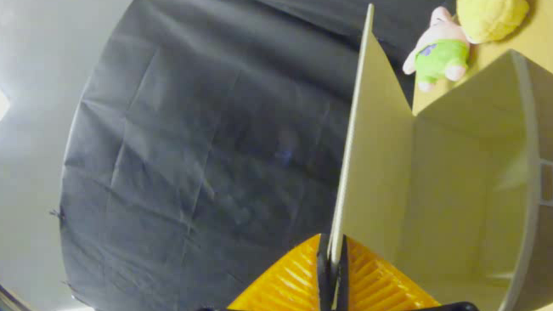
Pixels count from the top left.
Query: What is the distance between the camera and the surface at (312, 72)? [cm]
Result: Around 102.6cm
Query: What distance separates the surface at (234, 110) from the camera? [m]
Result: Around 1.038m
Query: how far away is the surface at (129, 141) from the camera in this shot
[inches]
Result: Around 40.7in
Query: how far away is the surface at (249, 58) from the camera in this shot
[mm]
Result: Around 1041mm
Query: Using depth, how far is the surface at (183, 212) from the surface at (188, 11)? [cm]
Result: Around 96.2cm
